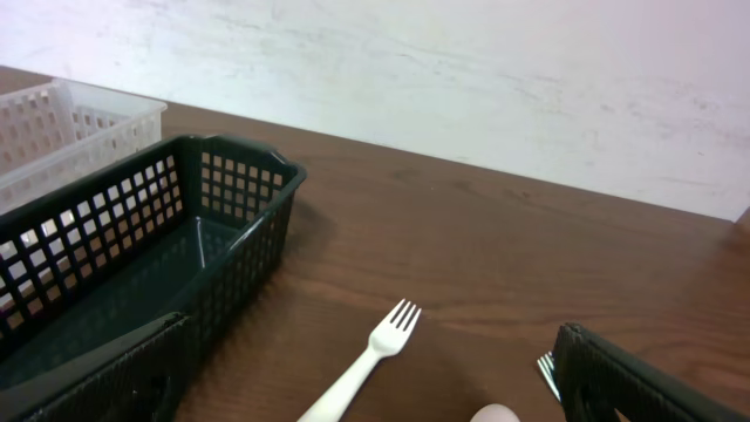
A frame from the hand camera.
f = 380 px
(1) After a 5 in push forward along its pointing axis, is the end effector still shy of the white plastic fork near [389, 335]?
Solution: yes
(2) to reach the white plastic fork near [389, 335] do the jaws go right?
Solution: yes
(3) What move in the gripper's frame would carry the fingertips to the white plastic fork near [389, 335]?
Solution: right by 0.5 in, down by 5.6 in, forward by 6.2 in
